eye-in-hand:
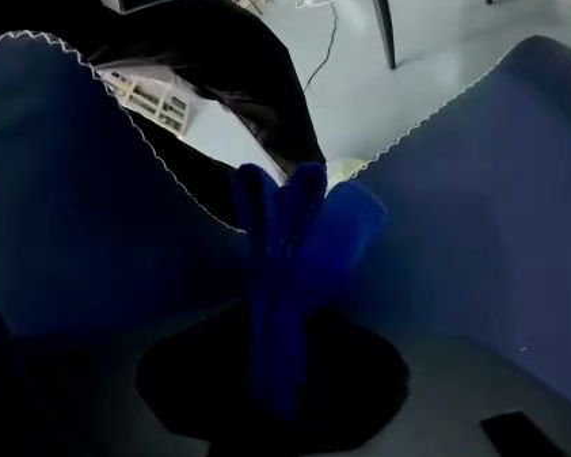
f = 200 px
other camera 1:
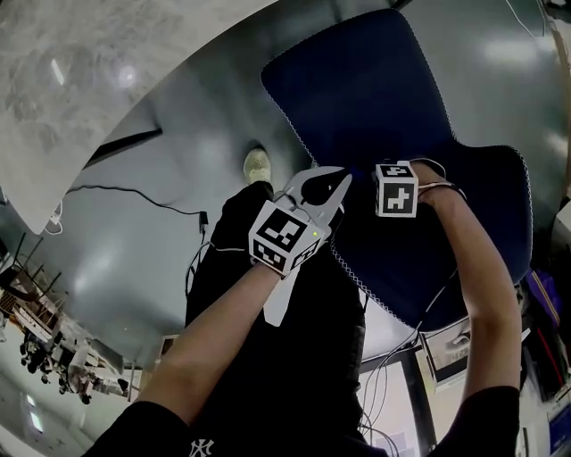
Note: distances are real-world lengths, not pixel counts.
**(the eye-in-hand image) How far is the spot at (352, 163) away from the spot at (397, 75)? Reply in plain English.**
37.5 cm

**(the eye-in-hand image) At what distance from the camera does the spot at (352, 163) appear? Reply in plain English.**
Close to 59.2 cm.

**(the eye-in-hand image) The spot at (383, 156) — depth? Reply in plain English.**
16.1 cm, roughly.

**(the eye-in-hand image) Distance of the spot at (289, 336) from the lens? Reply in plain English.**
It's about 10.3 cm away.

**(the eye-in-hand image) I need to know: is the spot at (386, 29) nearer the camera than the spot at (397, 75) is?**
yes

